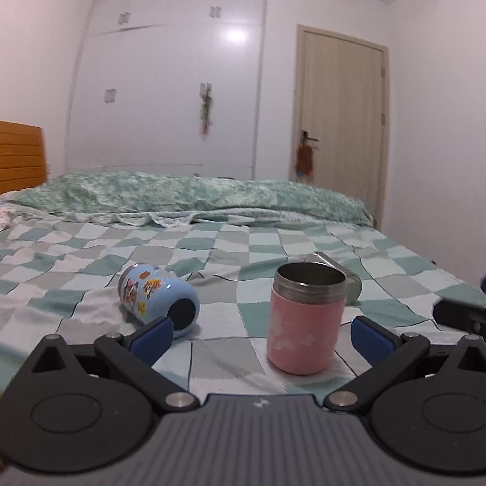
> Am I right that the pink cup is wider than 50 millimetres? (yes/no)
Yes
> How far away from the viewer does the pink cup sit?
268 millimetres
